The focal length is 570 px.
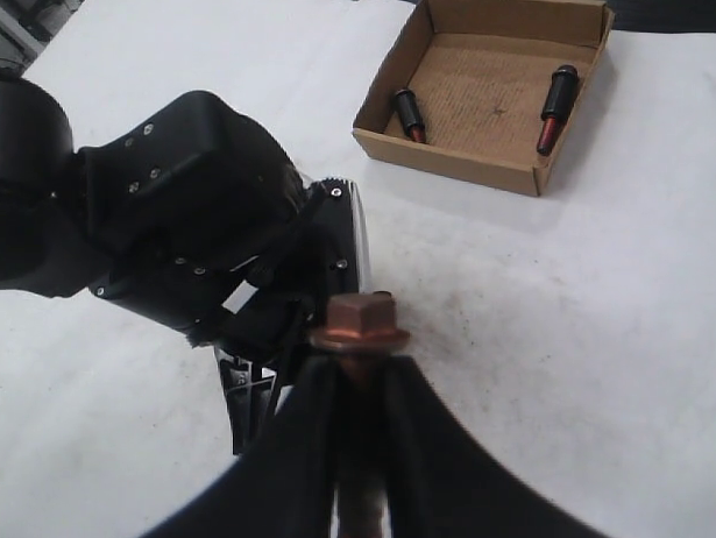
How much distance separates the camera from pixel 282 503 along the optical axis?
69 mm

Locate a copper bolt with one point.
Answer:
[356, 324]

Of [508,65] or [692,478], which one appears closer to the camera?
[692,478]

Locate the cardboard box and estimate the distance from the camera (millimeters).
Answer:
(453, 161), 420 millimeters

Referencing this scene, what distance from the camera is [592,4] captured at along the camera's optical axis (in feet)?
1.383

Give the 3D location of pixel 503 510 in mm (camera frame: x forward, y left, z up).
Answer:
(67, -17, -28)

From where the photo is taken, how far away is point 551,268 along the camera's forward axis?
1.295ft

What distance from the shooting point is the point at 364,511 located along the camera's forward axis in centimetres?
11.0

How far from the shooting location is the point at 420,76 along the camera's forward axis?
50.2 cm

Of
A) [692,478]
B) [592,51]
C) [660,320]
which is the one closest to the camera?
[692,478]

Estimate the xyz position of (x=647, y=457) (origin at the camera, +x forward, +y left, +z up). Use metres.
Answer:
(0.333, -0.165, -0.107)

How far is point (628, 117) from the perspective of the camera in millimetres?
420

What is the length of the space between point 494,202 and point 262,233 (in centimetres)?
23.1

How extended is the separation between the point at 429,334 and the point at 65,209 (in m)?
0.258

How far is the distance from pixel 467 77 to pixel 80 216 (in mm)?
360

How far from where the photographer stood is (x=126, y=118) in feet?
2.046

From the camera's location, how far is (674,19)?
17.19 inches

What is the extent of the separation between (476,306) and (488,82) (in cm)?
19.9

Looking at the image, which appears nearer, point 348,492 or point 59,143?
point 348,492
